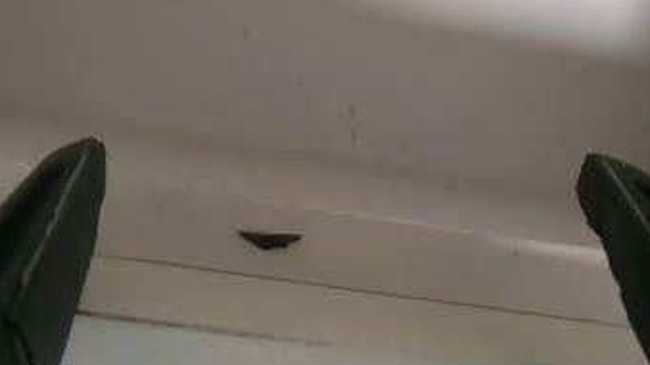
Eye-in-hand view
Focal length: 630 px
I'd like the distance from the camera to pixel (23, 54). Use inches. 10.5
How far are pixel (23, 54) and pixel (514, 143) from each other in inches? 8.8
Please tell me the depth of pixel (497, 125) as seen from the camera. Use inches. 11.5
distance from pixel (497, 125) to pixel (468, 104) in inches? 0.7
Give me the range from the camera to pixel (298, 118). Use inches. 11.1
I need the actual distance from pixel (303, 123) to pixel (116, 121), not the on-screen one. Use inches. 3.3
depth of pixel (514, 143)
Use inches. 11.6
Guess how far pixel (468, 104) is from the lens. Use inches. 11.3
